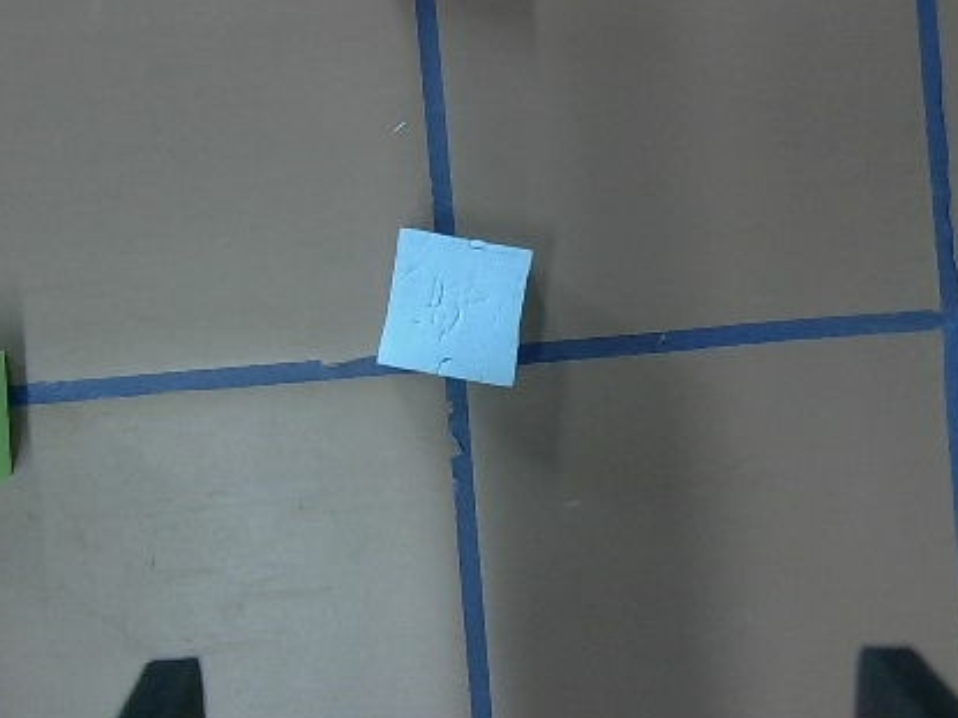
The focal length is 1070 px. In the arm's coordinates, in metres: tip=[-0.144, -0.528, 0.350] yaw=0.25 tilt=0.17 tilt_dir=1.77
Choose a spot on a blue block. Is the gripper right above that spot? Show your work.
Blue block: pixel (458, 294)
Spot straight below the gripper: (468, 453)
Offset right in the image ≈ -0.004 m
Offset up in the image ≈ 0.073 m
Image right, in the arm's axes = (cos(yaw), sin(yaw)) = (cos(0.25), sin(0.25)) = (0.969, 0.247)
Image up, in the arm's axes = (-sin(yaw), cos(yaw)) = (-0.247, 0.969)
Move = offset right · image right + offset up · image up = -0.004 · (0.969, 0.247) + 0.073 · (-0.247, 0.969) = (-0.022, 0.070) m
Target = tip + move = (-0.144, -0.528) + (-0.022, 0.070) = (-0.166, -0.458) m
Length of the move = √((-0.022)² + 0.070²) = 0.073 m
Lined up (within 0.02 m)? 0.073 ≥ 0.02, so no
